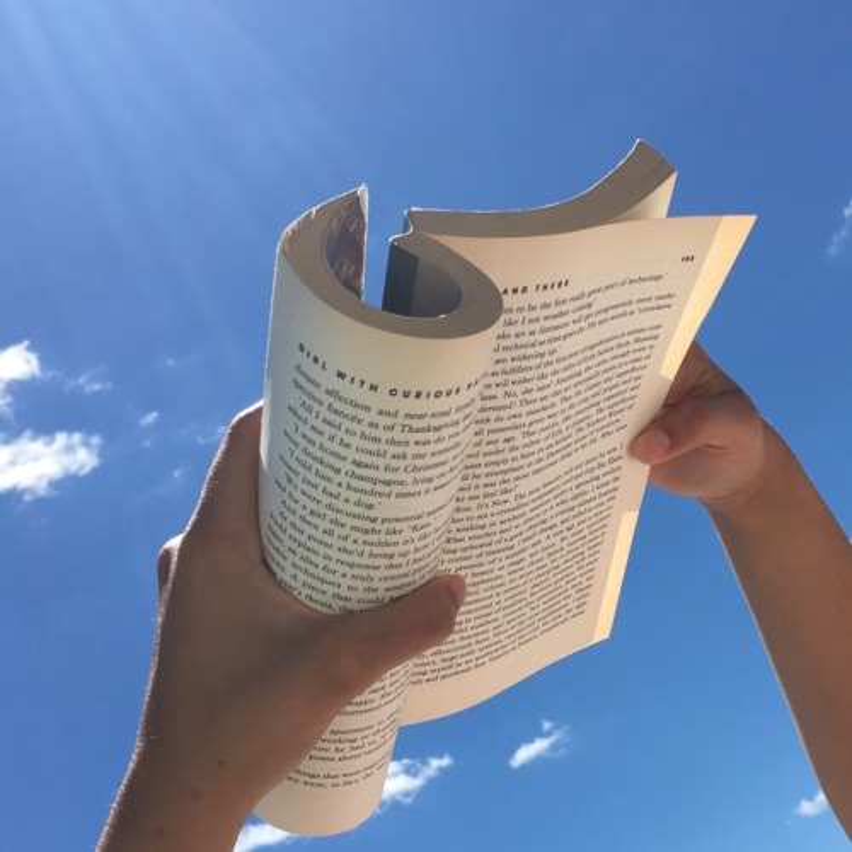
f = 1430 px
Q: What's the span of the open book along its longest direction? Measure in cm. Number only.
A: 24.0
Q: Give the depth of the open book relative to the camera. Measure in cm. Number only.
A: 42.4
